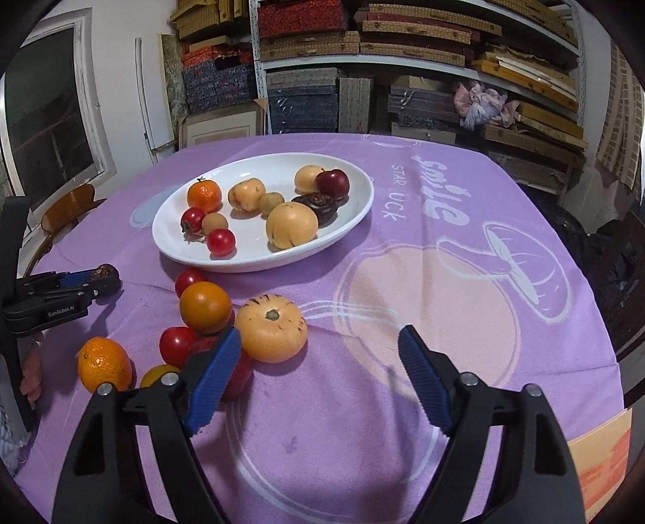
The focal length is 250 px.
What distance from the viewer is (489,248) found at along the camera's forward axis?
8.89 inches

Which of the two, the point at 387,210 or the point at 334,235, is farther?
the point at 387,210

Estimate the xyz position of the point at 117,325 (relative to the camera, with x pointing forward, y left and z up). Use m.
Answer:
(0.173, 0.191, -0.057)

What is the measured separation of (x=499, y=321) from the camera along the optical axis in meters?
0.160

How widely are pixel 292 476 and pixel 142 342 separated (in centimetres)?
15.6

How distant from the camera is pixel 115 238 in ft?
0.964

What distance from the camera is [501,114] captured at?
0.784m

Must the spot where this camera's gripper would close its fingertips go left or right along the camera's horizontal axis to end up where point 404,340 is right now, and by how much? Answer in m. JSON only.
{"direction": "right", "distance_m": 0.039}

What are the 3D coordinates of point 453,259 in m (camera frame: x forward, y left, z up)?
(0.216, -0.131, 0.006)

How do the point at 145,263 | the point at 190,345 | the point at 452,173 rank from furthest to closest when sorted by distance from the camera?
the point at 452,173 > the point at 145,263 > the point at 190,345

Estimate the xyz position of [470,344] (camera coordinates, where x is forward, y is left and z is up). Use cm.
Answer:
(14.9, -11.1, -5.8)

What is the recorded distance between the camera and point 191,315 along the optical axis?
149mm

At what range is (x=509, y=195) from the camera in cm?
32.7

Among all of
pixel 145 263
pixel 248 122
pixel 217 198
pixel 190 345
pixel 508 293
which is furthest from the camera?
pixel 248 122

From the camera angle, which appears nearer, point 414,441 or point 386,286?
point 414,441

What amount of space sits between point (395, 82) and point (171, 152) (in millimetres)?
1448

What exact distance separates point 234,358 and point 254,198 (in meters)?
0.197

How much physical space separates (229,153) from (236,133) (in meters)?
0.877

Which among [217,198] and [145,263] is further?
[217,198]

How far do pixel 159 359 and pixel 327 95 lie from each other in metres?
1.353

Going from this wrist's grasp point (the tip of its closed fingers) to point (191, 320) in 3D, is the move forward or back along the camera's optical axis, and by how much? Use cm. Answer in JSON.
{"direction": "forward", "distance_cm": 2.0}

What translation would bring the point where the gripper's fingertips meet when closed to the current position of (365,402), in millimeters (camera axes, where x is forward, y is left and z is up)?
(0, -27, -45)

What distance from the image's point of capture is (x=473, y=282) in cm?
19.2

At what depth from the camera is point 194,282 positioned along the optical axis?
0.583 feet

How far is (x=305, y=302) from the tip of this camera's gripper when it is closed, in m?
0.060

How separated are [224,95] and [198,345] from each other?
5.350 ft

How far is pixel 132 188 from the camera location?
0.463 metres
